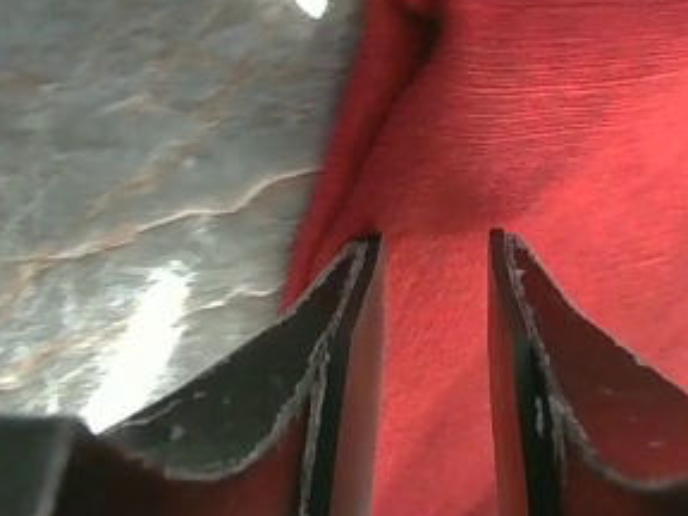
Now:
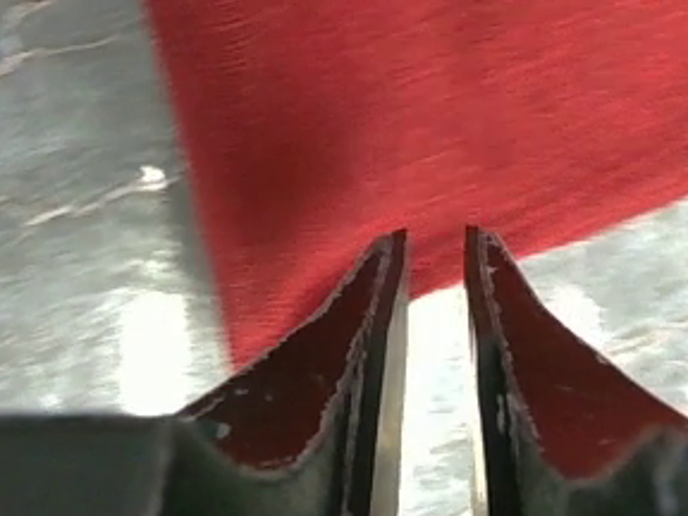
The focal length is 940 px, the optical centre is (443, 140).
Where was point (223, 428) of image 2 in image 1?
on the gripper
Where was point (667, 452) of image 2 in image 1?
on the gripper
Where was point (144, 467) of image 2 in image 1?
on the gripper
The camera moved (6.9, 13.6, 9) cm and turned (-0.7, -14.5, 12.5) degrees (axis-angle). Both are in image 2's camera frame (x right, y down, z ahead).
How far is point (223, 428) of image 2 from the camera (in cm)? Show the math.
In image 1: it moves with the camera, so can't triangulate
Depth ≈ 7.5 cm
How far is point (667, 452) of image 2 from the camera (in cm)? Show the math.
In image 1: it moves with the camera, so can't triangulate
Depth ≈ 3.5 cm
